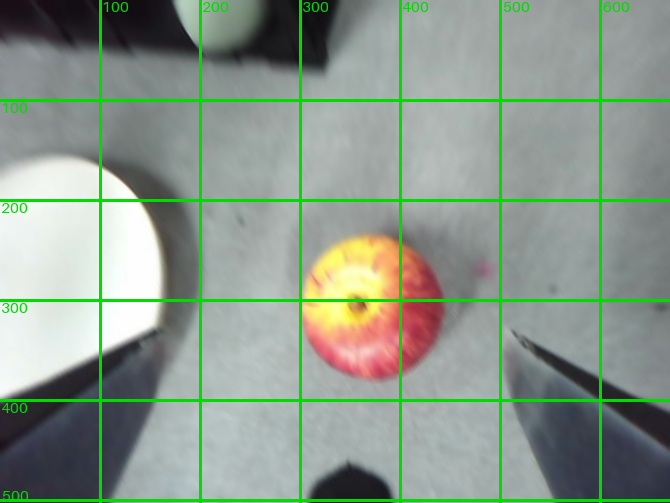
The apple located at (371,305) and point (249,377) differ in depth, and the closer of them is the apple located at (371,305).
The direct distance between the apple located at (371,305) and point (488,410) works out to 9.3 centimetres.
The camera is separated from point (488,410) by 26.1 centimetres.
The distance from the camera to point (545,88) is 29.3 centimetres.
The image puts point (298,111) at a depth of 33.6 centimetres.
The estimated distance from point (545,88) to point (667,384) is 17.7 centimetres.
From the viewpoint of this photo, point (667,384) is 24.2 centimetres away.
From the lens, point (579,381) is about 10.3 centimetres away.
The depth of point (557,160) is 28.2 centimetres.
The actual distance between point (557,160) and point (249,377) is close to 22.4 centimetres.
